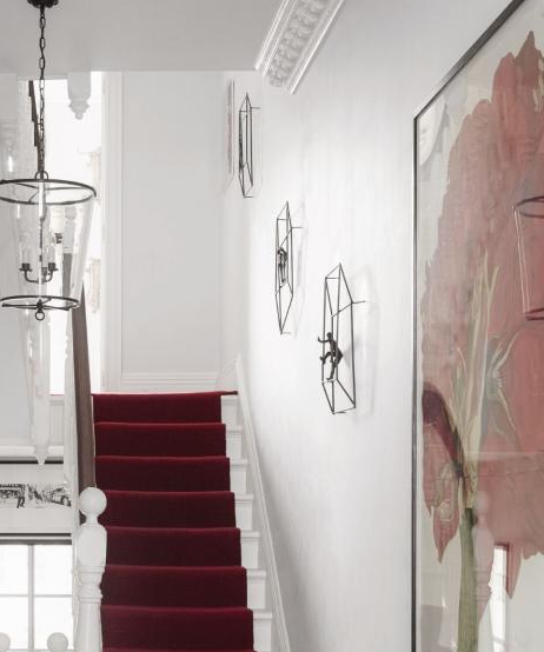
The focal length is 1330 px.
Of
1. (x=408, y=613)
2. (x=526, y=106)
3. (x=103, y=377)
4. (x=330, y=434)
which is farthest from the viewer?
(x=103, y=377)

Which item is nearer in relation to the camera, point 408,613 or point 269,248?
point 408,613

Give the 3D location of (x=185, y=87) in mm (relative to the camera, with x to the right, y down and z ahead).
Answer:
(-620, -1688, 9611)

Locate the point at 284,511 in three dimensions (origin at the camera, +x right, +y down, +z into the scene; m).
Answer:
(0.06, 0.86, 6.14)

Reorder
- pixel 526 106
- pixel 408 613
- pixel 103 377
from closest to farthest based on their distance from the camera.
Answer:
pixel 526 106 < pixel 408 613 < pixel 103 377

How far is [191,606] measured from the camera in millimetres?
6148

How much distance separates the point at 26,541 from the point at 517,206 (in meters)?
8.07

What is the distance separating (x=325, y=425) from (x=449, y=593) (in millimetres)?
1891

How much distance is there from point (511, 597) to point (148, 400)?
5537 mm

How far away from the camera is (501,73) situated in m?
2.89

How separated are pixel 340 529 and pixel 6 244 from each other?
1.98m

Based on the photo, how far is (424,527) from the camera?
3343 millimetres

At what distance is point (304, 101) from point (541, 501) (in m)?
3.34

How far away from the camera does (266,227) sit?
6.87m

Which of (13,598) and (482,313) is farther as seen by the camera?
(13,598)

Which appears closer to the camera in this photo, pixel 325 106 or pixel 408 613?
pixel 408 613

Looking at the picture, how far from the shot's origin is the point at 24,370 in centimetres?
767

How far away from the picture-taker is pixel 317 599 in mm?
5048

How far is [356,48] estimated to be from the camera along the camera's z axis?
457cm

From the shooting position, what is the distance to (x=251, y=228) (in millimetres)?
7542

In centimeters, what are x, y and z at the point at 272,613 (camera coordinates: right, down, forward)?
(0, 130, 595)

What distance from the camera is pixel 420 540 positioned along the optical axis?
3371 millimetres

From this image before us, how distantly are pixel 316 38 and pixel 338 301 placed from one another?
111cm
